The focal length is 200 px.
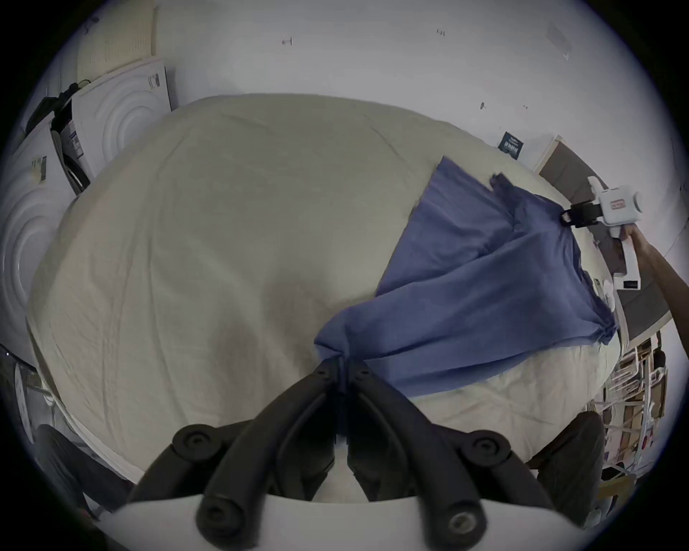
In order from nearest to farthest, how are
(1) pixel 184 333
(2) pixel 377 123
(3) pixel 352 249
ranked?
1. (1) pixel 184 333
2. (3) pixel 352 249
3. (2) pixel 377 123

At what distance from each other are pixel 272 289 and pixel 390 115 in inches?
27.24

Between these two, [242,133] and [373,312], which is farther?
[242,133]

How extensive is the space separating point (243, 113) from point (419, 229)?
0.553 m

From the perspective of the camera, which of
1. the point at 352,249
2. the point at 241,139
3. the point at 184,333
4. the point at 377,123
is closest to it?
the point at 184,333

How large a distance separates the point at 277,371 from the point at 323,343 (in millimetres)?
40

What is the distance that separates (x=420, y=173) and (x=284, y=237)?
9.98 inches

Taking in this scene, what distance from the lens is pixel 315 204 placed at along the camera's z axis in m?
0.216

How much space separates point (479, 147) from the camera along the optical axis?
59.7cm

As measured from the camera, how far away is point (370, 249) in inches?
7.69

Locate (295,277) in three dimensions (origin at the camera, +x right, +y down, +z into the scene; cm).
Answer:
(-4.2, 0.1, 16.8)

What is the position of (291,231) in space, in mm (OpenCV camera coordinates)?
(-52, -44, 192)

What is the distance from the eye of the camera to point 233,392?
0.116m

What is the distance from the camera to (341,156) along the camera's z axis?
0.928ft

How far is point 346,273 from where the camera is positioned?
17.8cm

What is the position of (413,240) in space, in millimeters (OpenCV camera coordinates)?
(74, -38, 208)

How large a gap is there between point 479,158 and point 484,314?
1.912ft

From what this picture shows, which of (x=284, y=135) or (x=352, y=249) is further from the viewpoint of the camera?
(x=284, y=135)

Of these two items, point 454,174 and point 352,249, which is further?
point 454,174

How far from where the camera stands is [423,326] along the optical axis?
163mm

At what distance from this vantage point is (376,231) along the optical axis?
0.209 meters

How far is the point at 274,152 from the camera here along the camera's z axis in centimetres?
26.9

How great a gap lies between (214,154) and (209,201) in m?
0.138
